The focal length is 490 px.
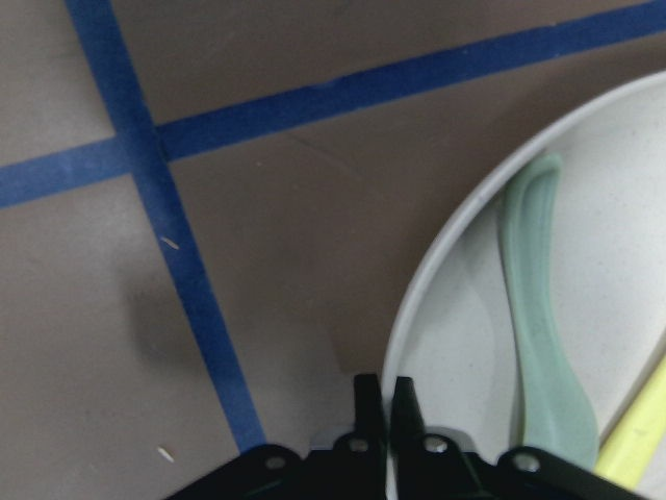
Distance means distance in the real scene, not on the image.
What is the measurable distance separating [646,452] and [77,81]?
24.9 cm

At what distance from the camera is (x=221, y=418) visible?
17.7 cm

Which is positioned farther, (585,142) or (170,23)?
(585,142)

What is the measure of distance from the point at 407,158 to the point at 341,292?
51 mm

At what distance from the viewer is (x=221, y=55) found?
5.40 inches

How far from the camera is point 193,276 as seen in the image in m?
0.158

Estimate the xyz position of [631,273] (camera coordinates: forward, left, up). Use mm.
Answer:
(185, -110, -9)

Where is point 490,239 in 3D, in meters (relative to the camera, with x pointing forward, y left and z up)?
(0.171, -0.052, 0.004)

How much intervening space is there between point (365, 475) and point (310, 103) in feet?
0.340

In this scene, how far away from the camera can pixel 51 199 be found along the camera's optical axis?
139 mm

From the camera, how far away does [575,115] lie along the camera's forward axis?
0.525 ft

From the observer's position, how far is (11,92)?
128 millimetres

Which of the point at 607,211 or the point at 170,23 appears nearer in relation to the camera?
the point at 170,23

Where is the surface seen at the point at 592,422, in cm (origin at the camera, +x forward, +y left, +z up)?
(20.1, -10.4, -7.2)

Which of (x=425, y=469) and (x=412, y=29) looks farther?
(x=412, y=29)

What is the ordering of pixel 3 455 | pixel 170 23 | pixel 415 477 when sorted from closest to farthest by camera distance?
pixel 415 477 < pixel 170 23 < pixel 3 455

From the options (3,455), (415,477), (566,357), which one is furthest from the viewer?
(566,357)

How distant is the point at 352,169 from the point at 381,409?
75 mm

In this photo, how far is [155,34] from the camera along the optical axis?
13.1cm

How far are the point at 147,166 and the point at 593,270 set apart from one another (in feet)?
0.524

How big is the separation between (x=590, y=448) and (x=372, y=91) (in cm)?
17.2

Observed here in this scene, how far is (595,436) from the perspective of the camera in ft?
0.667

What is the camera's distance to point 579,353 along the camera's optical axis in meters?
0.192
